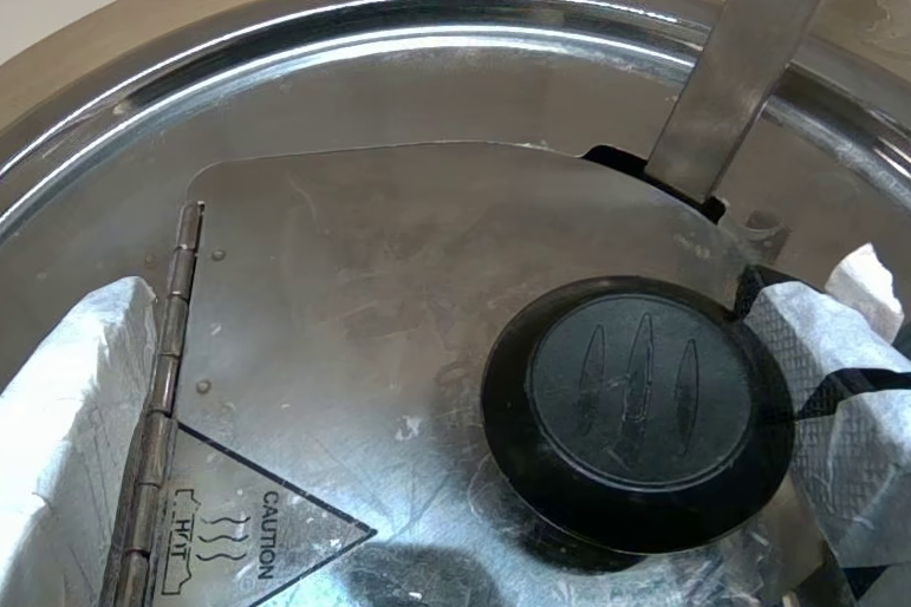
The black knob located at 637,406 is roughly 4.1 cm across.
The direct distance between the triangular warning sticker located at 254,534 and the black knob located at 637,406 works out to 6.0 cm.
